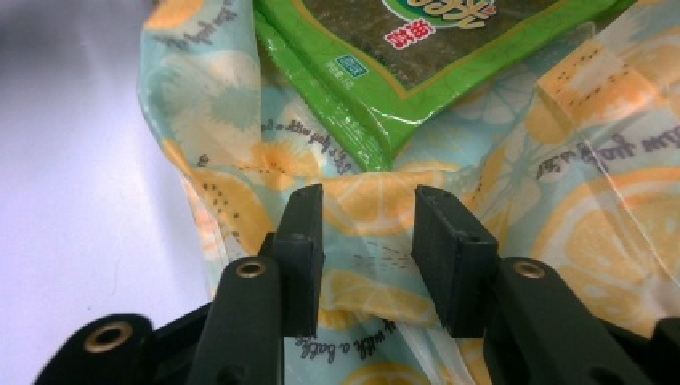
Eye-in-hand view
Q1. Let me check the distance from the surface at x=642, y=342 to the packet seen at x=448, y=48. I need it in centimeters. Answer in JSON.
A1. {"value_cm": 11.3}

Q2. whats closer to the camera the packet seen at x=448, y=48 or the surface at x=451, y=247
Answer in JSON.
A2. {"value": "surface at x=451, y=247"}

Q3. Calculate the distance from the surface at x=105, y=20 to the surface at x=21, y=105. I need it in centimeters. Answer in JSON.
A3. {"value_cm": 6.0}

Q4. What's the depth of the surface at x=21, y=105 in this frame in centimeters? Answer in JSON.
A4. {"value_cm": 16.0}

